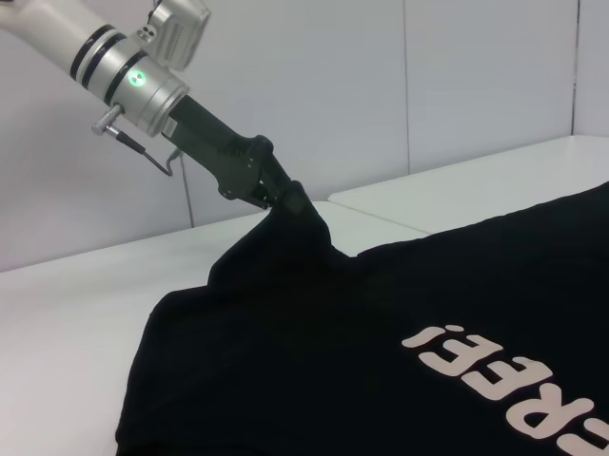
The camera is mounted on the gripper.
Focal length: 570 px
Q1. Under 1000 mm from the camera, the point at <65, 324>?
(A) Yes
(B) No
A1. A

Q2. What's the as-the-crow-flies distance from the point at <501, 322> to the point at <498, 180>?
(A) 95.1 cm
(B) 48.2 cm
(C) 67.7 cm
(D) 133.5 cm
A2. B

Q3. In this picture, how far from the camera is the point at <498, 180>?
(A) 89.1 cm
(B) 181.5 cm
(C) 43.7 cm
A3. A

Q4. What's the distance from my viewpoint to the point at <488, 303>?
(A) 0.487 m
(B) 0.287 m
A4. A

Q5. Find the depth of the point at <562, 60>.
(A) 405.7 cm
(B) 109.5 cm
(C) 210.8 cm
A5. B

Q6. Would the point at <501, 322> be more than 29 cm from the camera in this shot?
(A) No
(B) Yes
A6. B

